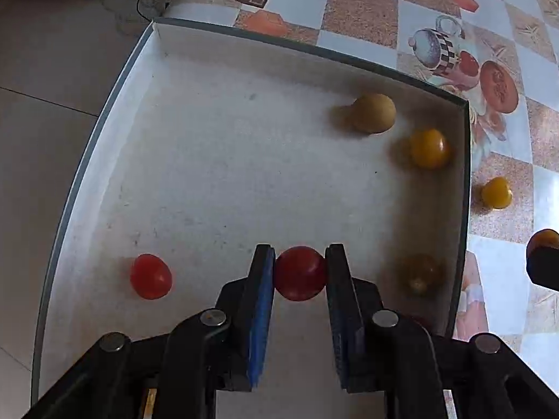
Q1. Is the red tomato at pixel (300, 274) found to the left or right of the dark tomato at pixel (421, 274) in this wrist-cam image?
[A] right [B] left
A1. B

Q2. Toward which side of the frame must the yellow tomato at pixel (428, 148) be moved to get to the white tray at pixel (188, 37)? Choose left or right.
[A] right [B] left
A2. B

Q3. The dark tomato at pixel (421, 274) needs to end up where the brown kiwi at pixel (372, 113) is; how far left/right, up/down and forward/back should it go by the camera's axes?
[A] right 2.4 centimetres; down 9.1 centimetres; forward 2.4 centimetres [B] left 2.4 centimetres; down 9.1 centimetres; forward 2.4 centimetres [C] right 2.4 centimetres; up 9.1 centimetres; forward 2.4 centimetres [D] left 2.4 centimetres; up 9.1 centimetres; forward 2.4 centimetres
A3. D

